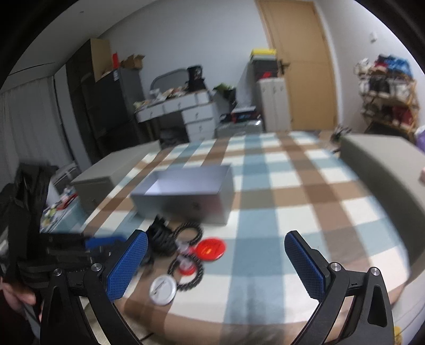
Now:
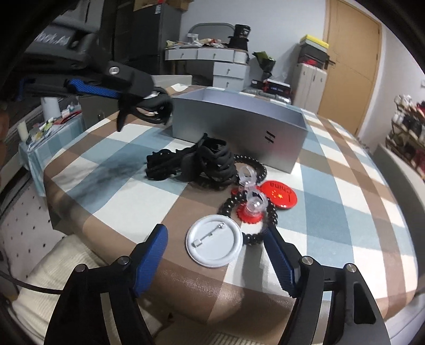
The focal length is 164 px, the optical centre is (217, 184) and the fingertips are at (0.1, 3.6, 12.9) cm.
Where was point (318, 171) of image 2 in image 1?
[257, 209]
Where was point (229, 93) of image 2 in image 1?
[174, 169]
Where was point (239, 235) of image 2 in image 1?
[174, 286]
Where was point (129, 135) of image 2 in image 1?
[114, 224]
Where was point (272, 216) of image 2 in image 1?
[200, 269]
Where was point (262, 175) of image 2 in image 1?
[198, 236]
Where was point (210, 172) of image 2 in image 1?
[155, 249]
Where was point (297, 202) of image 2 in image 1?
[225, 251]
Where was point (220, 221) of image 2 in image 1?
[164, 279]
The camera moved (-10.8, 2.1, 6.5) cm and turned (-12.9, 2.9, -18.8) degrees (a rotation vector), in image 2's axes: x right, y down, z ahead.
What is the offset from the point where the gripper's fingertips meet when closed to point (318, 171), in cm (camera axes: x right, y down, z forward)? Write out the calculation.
Same point in image 1: (257, 209)
Lens distortion: too large to triangulate
Estimated depth ≈ 21.8 cm
Right of the camera ≈ 15.6 cm
Down from the camera ≈ -2.0 cm
Offset = (right, down, depth) - fingertips = (15.6, -2.0, 21.8) - (0.1, 3.6, 12.9) = (15.5, -5.6, 8.9) cm
Between the fingers? no
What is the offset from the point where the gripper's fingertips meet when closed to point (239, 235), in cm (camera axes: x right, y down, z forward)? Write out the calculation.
Same point in image 1: (174, 286)
Lens distortion: too large to triangulate
Estimated depth ≈ 11.9 cm
Right of the camera ≈ 1.7 cm
Down from the camera ≈ 3.9 cm
Offset = (right, down, depth) - fingertips = (1.7, 3.9, 11.9) - (0.1, 3.6, 12.9) = (1.6, 0.3, -1.0) cm
Between the fingers? yes
